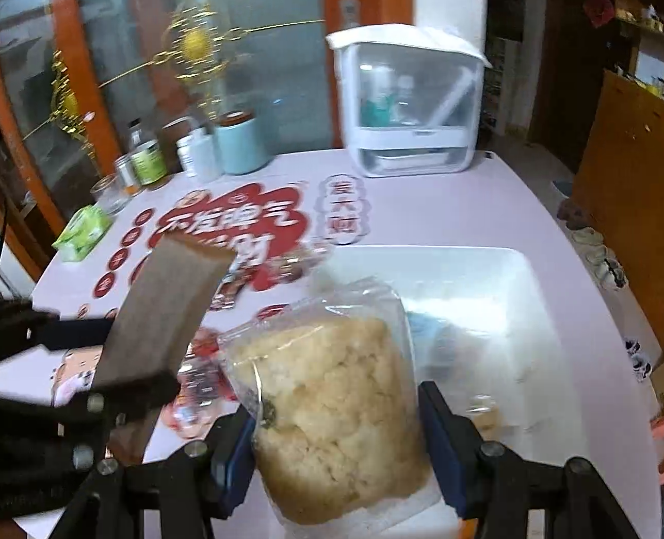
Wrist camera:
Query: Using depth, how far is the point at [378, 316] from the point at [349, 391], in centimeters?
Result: 2.5 cm
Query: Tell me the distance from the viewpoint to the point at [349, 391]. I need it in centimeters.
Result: 8.8 cm
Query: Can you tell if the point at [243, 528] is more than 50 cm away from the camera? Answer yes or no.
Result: No
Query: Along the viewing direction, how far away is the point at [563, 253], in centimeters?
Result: 43.5 cm
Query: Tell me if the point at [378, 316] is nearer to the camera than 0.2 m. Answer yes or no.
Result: Yes
